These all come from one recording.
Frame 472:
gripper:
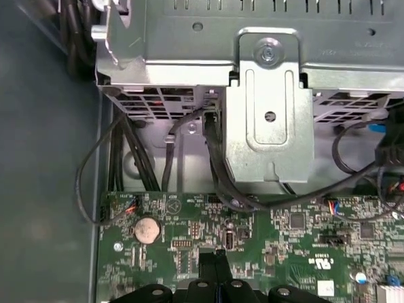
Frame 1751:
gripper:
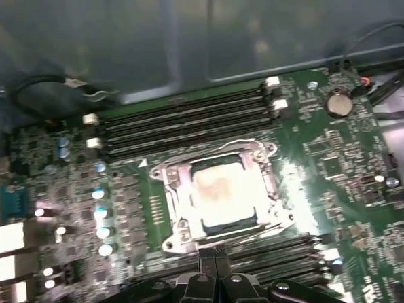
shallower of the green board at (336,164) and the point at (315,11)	The point at (315,11)
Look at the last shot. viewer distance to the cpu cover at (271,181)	0.208 m
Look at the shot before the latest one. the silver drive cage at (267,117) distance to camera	0.150 m
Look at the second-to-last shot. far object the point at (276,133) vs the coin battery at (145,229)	The coin battery at (145,229)
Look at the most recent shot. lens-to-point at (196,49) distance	0.182 m
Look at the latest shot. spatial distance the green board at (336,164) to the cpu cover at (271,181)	0.057 m
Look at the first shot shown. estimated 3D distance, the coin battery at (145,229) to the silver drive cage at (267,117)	0.131 m
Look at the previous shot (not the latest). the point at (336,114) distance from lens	0.208 m
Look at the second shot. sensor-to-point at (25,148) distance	0.216 m
